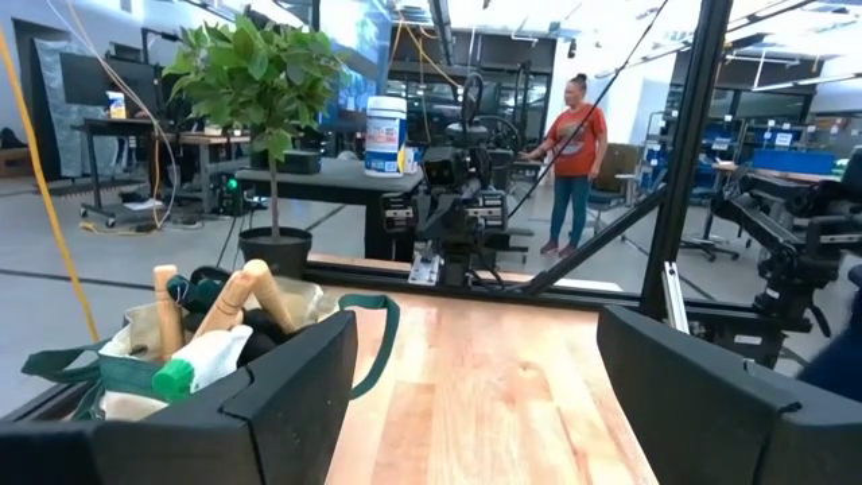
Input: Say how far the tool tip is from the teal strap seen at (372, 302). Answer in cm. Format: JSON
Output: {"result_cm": 27.5}
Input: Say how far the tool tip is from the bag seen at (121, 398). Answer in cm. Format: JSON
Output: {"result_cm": 22.9}
